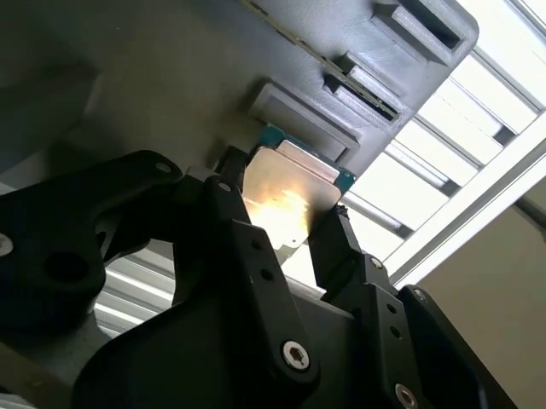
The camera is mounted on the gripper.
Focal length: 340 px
Straight-line distance, the surface at (210, 315) to the surface at (386, 253) in cm? Reply in plain English. -> I get 18.7 centimetres.
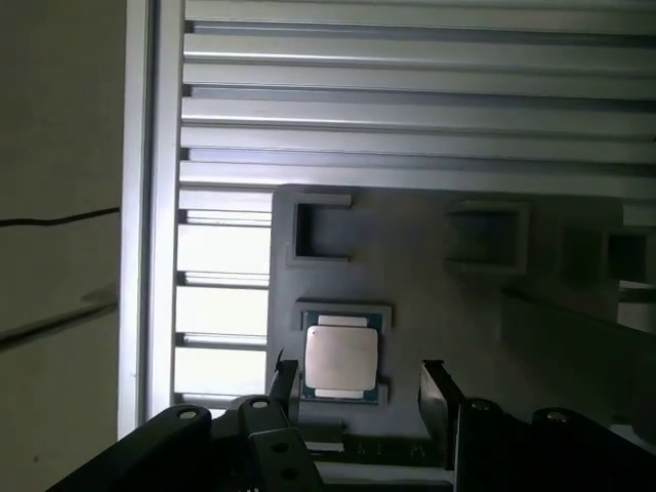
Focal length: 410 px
Straight-line distance, the surface at (216, 56) to the surface at (301, 129) in cm? Reply in plain English. -> I get 7.1 centimetres.
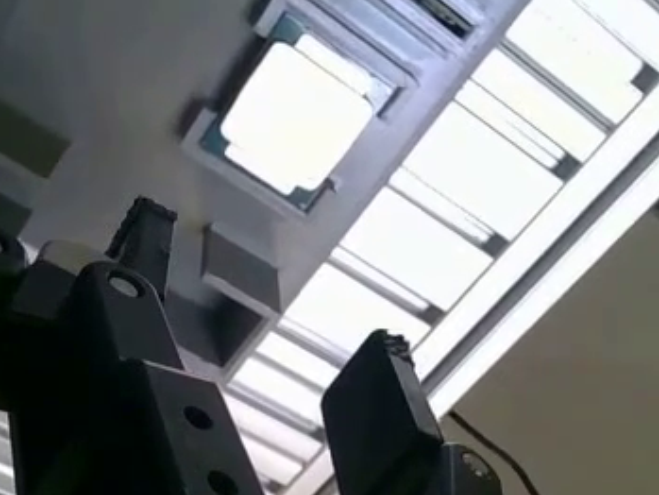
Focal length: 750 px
Straight-line distance, the surface at (490, 67) to the surface at (646, 108) in cm? Reply in plain English. -> I get 6.4 centimetres.
